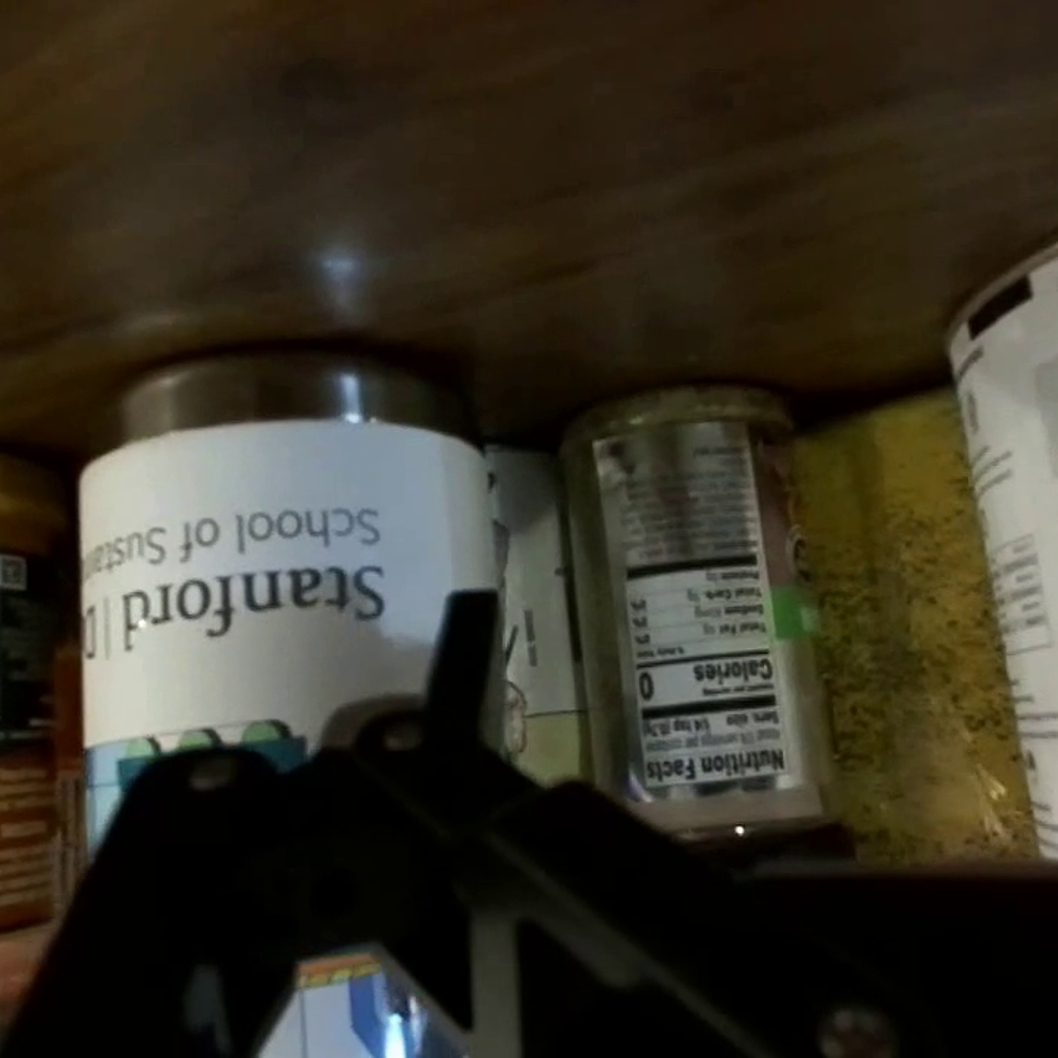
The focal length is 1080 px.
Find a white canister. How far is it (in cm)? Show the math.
Location: (288, 534)
Edge pixels: (82, 604), (494, 584)
Size in the image = sqrt((494 - 82)^2 + (604 - 584)^2) = 412 px
Real size ≈ 7.2 cm
Distance = focal length * real size / size in the image = 1080 * 7.2 / 412 = 18.9 cm
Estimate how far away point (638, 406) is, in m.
0.236
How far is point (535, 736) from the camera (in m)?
0.249
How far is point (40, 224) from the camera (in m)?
0.140
